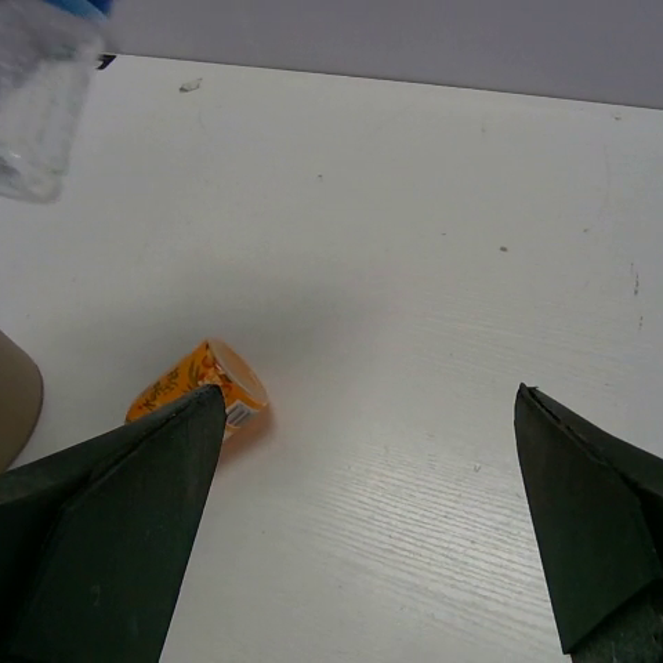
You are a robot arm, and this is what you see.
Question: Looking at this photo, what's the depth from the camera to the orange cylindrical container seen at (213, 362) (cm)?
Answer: 35.4 centimeters.

